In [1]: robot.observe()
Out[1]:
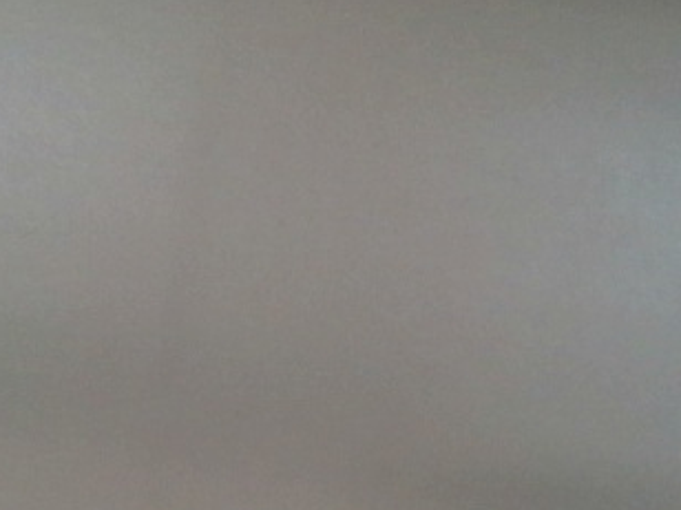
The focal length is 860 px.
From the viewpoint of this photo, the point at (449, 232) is 59.4 cm away.
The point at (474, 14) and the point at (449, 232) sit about 14.8 cm from each other.
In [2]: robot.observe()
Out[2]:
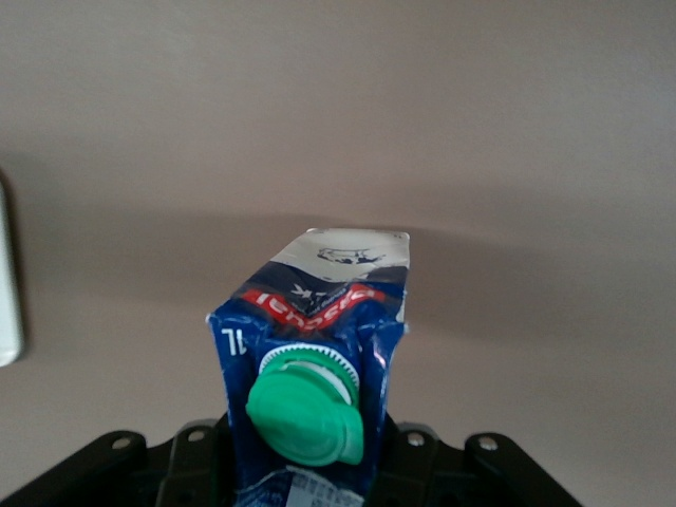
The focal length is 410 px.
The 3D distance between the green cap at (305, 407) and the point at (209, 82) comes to 31.2 cm.
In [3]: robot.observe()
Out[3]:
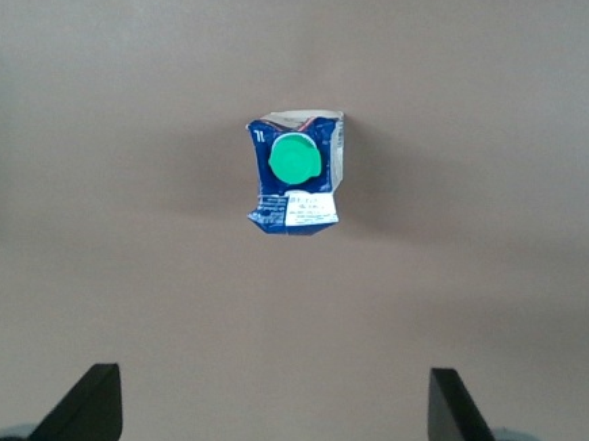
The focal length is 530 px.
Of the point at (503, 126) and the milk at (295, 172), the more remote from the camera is the point at (503, 126).
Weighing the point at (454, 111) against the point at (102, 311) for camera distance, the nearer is the point at (454, 111).
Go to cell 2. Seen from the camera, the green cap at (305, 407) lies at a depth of 10.2 cm.
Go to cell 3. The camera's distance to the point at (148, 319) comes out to 60.5 cm.
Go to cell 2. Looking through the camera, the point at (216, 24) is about 32.3 cm away.
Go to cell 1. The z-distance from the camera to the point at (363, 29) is 58.8 cm.
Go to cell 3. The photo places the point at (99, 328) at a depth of 61.5 cm.
